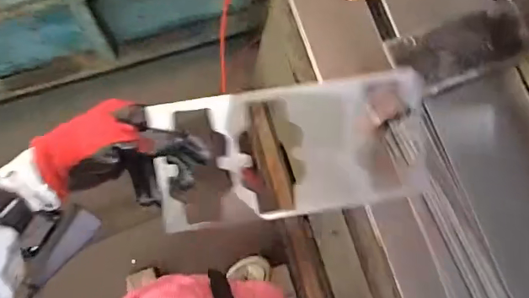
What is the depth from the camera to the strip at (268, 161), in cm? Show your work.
Edge pixels: (154, 171), (422, 132)
True size parallel to the image plane ≈ 25.2 cm
Apparent size = √((422 - 154)² + (171 - 132)²) = 271 px
Focal length ≈ 470 px
Depth = focal length × true size / apparent size = 470 × 25.2 / 271 = 43.7 cm
